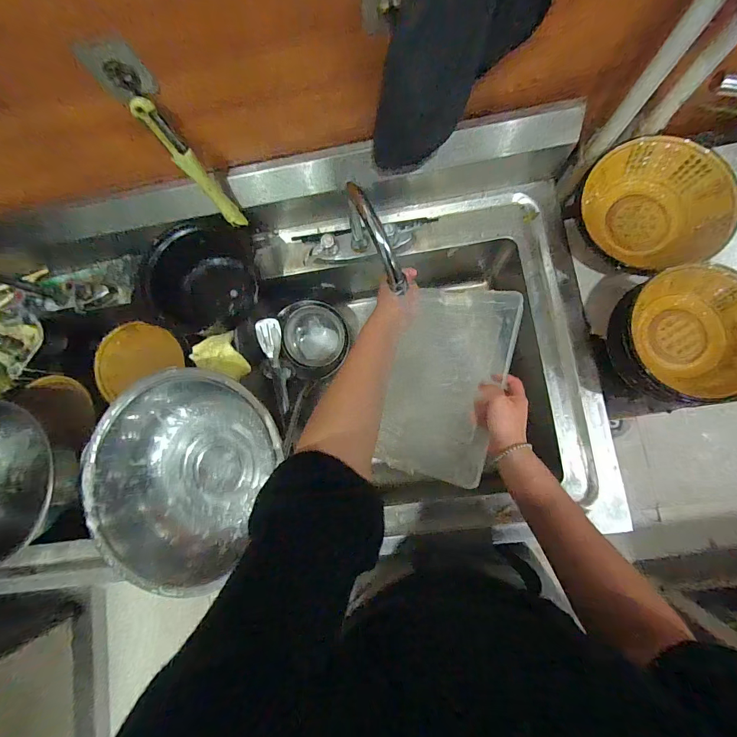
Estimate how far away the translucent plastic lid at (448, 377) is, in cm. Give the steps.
Edge pixels: (472, 289), (426, 478)
Real span ~ 30.2 cm
Span in the image = sqrt((472 - 426)**2 + (478 - 289)**2) = 195 px
Focal length ~ 360 px
Depth = focal length * real span / span in the image = 360 * 30.2 / 195 = 55.8 cm
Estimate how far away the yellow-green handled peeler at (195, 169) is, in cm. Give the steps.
Edge pixels: (133, 97), (245, 226)
Real span ~ 22.8 cm
Span in the image = sqrt((245 - 133)**2 + (226 - 97)**2) = 171 px
Depth = focal length * real span / span in the image = 360 * 22.8 / 171 = 48.0 cm
